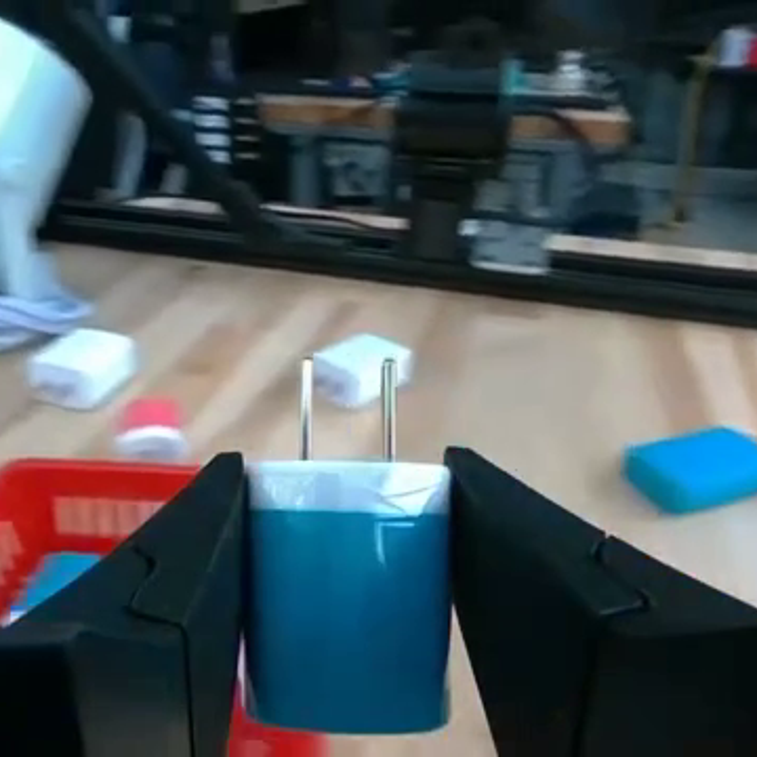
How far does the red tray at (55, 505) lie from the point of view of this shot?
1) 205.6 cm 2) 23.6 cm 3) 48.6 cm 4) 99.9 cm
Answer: 2
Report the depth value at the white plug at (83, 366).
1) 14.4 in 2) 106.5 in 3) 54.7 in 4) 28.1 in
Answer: 1
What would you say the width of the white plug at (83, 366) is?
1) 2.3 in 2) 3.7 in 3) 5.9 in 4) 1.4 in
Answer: 1
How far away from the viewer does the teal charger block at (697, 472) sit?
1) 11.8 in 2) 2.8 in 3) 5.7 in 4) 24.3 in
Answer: 1
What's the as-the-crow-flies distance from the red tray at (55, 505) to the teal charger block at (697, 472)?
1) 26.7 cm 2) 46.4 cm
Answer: 1
